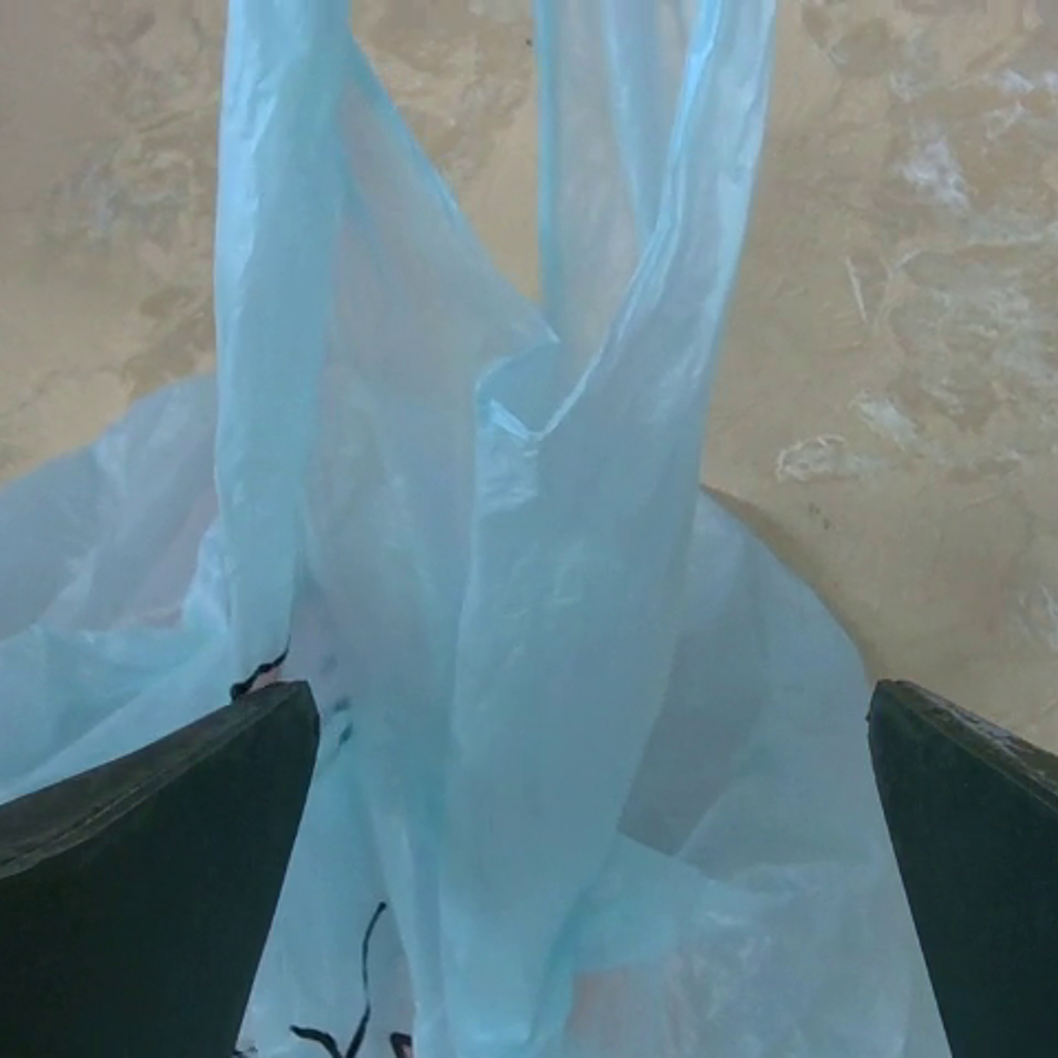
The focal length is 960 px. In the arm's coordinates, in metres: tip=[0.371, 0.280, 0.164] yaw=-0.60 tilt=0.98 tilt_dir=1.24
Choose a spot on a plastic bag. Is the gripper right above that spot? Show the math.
Plastic bag: pixel (655, 953)
Where the gripper would land: (775, 684)
Error right in the picture ≈ -0.033 m
Error up in the picture ≈ -0.074 m
Picture right, in the arm's axes = (cos(yaw), sin(yaw)) = (cos(-0.60), sin(-0.60)) = (0.825, -0.565)
Picture up, in the arm's axes = (-sin(yaw), cos(yaw)) = (0.565, 0.825)
Move = error right × picture right + error up × picture up = -0.033 × (0.825, -0.565) + (-0.074) × (0.565, 0.825) = (-0.069, -0.042) m
Goal = tip + move = (0.371, 0.280) + (-0.069, -0.042) = (0.302, 0.238) m
Length of the move = √((-0.069)² + (-0.042)²) = 0.081 m
Lined up (within 0.02 m)? 0.081 ≥ 0.02, so no
